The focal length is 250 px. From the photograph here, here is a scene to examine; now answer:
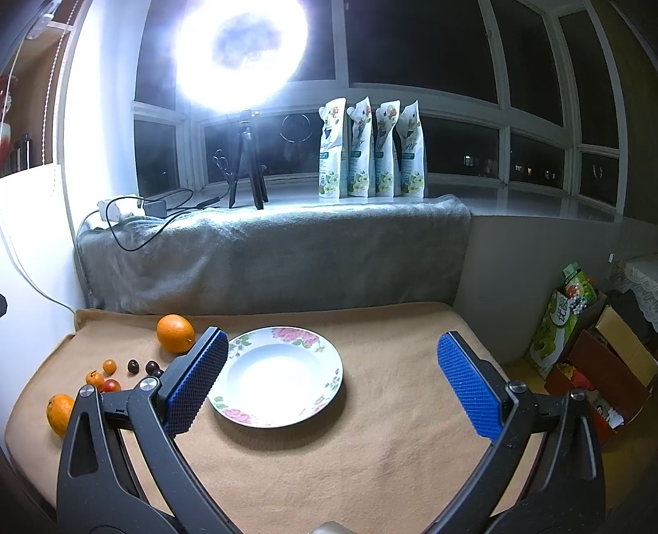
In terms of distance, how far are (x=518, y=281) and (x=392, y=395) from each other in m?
0.41

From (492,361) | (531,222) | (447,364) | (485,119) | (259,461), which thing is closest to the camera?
(447,364)

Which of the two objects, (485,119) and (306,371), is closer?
(306,371)

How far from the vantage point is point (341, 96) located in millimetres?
958

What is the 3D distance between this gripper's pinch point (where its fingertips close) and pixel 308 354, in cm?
23.9

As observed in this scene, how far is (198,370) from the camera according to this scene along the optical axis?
79 millimetres

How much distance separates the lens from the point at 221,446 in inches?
8.24

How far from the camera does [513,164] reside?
108.5 centimetres

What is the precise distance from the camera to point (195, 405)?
72 mm

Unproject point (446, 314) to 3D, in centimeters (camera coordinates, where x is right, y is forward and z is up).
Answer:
(21.2, 42.2, -10.0)

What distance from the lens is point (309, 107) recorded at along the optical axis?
0.98m

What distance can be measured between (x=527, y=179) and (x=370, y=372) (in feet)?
4.98

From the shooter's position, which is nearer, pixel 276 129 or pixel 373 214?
pixel 373 214

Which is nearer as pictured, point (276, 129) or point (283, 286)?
point (283, 286)

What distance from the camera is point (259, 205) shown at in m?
0.47

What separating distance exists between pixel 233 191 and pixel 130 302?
33.2 cm

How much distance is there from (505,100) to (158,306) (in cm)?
170.1

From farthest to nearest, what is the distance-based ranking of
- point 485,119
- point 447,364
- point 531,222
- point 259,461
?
point 485,119, point 531,222, point 259,461, point 447,364

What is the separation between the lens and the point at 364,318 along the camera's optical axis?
42.6 cm

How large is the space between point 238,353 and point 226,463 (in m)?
0.17

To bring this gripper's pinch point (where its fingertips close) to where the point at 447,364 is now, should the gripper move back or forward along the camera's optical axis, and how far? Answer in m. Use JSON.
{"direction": "back", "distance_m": 0.034}

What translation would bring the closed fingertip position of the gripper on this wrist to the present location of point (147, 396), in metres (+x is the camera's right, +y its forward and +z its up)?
(-0.058, -0.074, -0.006)

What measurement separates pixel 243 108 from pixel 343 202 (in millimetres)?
292

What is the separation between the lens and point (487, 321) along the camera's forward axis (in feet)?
1.61

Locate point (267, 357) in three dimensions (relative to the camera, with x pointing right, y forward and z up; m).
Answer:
(-0.093, 0.349, -0.145)

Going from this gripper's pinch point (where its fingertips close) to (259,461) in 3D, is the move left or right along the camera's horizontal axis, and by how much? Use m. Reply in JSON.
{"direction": "left", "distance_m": 0.076}

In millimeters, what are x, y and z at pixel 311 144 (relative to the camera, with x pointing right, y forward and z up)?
(-91, 1093, 533)
